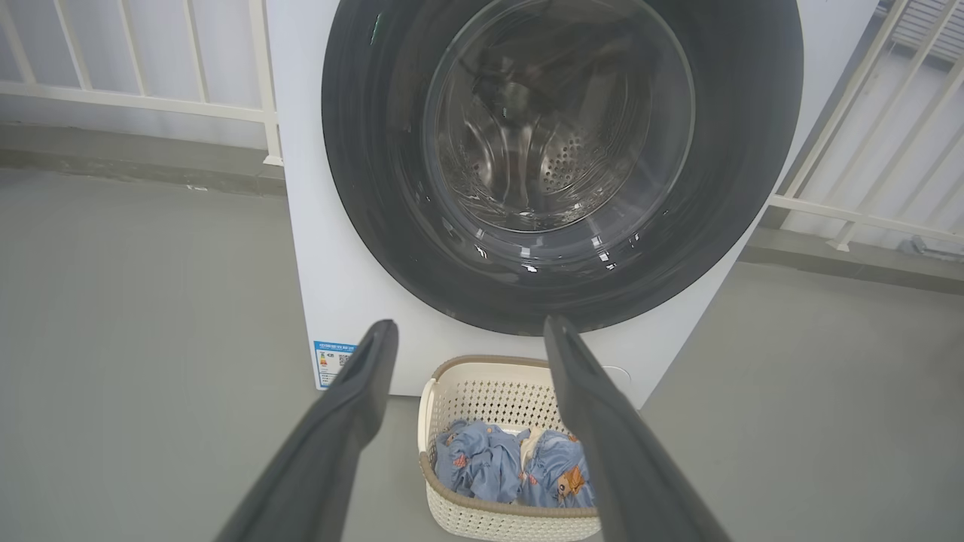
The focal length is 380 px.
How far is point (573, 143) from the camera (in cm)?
45.2
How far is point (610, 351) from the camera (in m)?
0.588
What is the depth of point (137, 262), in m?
0.813
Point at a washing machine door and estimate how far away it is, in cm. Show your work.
Position in the image: (361, 150)
Opposite edges: (330, 168), (781, 168)
Apparent span = 781 - 330 = 451 px
Physical span ~ 46.7 cm
Distance from the camera = focal length * physical span / apparent span = 380 * 46.7 / 451 = 39.3 cm
